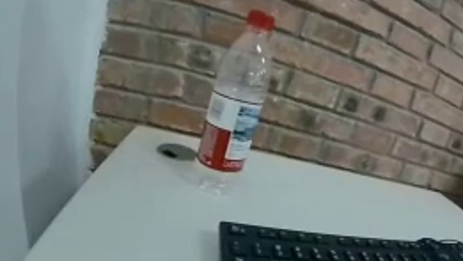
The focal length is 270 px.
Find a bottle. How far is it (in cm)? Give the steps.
Pixel: (233, 116)
Endpoints: (220, 172), (258, 9)
Size in pixels = √((258 - 220)² + (172 - 9)²) = 167 px
Actual size ≈ 19.6 cm
Depth = focal length × actual size / size in pixels = 270 × 19.6 / 167 = 31.7 cm
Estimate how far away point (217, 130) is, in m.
0.307
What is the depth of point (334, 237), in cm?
27.2
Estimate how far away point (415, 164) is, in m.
0.640
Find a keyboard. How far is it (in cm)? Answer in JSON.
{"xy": [359, 260], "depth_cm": 24.1}
